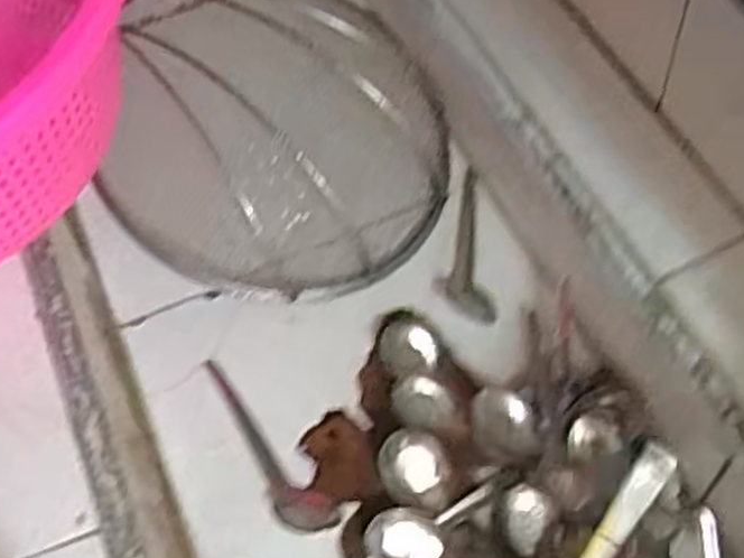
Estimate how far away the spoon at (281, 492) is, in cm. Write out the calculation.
Edge pixels: (203, 365), (337, 524)
Real span parallel to the image plane ≈ 14.5 cm
Span in the image = sqrt((337 - 203)^2 + (524 - 365)^2) = 208 px
Focal length ≈ 880 px
Depth = focal length * real span / span in the image = 880 * 14.5 / 208 = 61.3 cm
